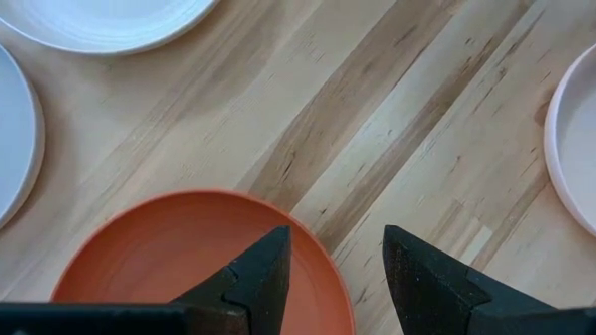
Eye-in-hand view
The pale plate @ (587, 132) left of the jaws? Format: JSON
Answer:
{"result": false}
Tell me whether the pale plate @ (587, 132) is left or right of the white plate @ (89, 26) in the image. Format: JSON
Answer:
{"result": "right"}
As seen in the frame, should the white plate @ (89, 26) be carried up or down to reach the pale plate @ (587, 132)? Format: JSON
Answer:
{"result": "down"}
